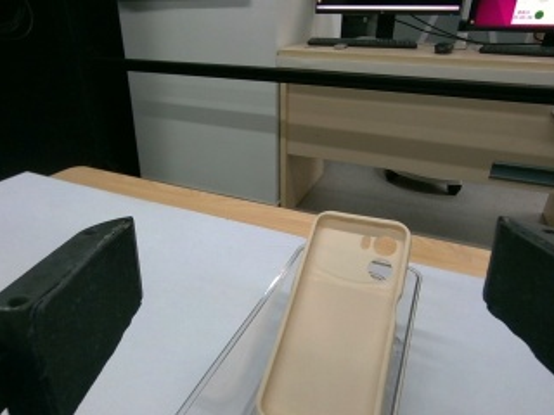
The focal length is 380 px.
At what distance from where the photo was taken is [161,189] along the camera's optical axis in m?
0.639

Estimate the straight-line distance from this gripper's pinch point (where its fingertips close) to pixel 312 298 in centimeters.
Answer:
18.7

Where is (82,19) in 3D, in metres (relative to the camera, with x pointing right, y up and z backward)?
(-0.700, 0.675, -1.346)

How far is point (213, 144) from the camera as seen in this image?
1.713 meters

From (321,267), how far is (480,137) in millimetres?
1215

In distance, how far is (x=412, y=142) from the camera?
4.548 feet

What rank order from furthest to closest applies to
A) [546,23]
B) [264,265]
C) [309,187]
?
[309,187], [546,23], [264,265]

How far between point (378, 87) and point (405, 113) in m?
0.365

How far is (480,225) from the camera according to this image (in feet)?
5.624

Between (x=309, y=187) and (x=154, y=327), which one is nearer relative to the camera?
(x=154, y=327)

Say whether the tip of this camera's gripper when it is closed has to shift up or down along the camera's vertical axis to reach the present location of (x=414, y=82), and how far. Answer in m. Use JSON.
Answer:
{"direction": "up", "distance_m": 0.340}

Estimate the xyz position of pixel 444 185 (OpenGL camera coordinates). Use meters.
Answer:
(0.935, 0.121, -2.094)

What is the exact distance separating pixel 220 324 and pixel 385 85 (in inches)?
34.86

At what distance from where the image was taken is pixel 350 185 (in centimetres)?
209.3

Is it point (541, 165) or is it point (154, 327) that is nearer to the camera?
point (154, 327)

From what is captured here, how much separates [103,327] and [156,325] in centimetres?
27.8

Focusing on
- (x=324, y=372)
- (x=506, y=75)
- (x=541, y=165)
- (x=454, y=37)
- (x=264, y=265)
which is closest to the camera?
(x=324, y=372)

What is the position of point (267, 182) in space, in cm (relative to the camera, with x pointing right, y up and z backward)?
(-4.2, 11.3, -169.8)

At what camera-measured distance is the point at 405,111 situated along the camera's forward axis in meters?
1.344

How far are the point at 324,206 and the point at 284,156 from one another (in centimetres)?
39.5

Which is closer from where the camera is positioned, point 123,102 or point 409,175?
point 123,102

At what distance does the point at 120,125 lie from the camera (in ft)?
5.081

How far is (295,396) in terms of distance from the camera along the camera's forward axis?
25.2 centimetres

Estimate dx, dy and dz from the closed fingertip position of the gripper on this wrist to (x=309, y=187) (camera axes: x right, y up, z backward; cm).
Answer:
(16.3, 11.3, -191.8)

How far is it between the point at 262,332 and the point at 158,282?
0.132 metres

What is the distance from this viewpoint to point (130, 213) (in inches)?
20.42

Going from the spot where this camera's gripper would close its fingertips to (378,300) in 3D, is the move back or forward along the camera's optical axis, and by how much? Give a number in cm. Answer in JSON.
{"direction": "forward", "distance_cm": 16.7}
